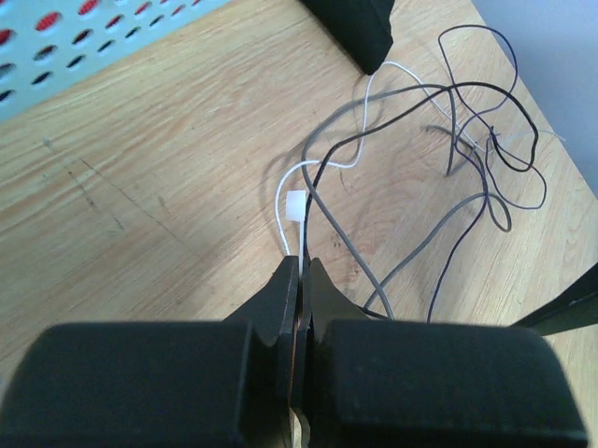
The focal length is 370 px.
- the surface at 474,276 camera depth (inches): 11.6
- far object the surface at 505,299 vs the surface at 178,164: surface at 505,299
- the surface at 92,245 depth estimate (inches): 5.7
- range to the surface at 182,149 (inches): 7.1
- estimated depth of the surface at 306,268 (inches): 5.0
